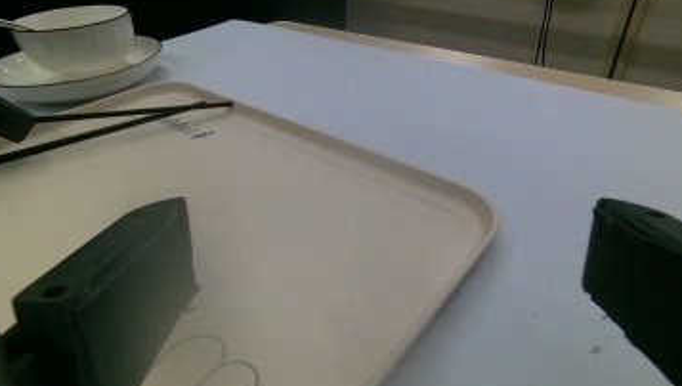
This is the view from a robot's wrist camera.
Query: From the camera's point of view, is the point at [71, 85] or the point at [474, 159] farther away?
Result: The point at [71, 85]
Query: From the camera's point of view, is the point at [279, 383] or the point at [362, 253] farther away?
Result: The point at [362, 253]
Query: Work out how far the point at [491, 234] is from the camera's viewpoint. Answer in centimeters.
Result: Approx. 22 centimetres
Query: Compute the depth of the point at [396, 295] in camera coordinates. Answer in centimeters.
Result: Approx. 20 centimetres
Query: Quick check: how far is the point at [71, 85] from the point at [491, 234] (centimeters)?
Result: Approx. 40 centimetres
